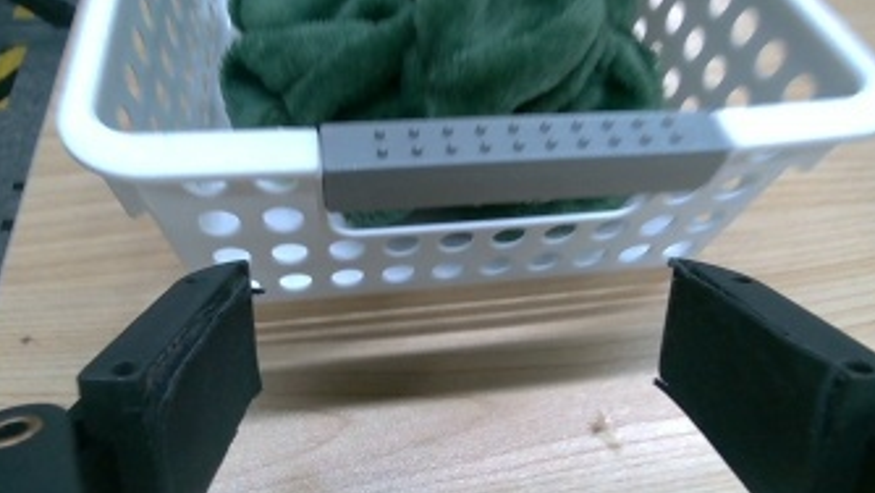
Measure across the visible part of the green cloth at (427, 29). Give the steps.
Actual size ≈ 12.3 cm
Edges: (240, 38), (635, 20)
Size in the image = sqrt((635 - 240)^2 + (38 - 20)^2) = 395 px
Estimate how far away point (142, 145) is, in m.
0.10
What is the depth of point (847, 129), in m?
0.12
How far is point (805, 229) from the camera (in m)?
0.20
